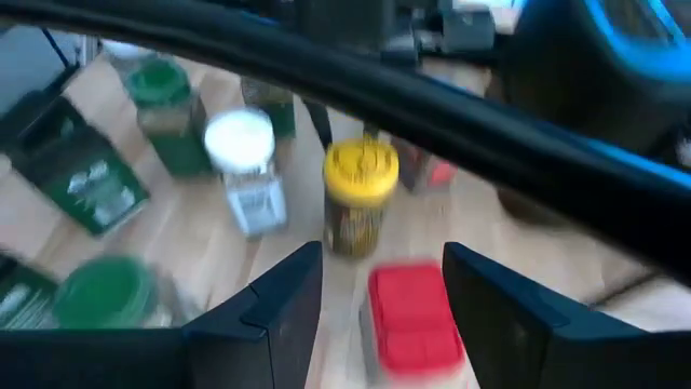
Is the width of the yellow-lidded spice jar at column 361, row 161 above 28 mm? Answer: Yes.
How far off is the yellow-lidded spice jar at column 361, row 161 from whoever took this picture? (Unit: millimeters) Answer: Approximately 217 mm.
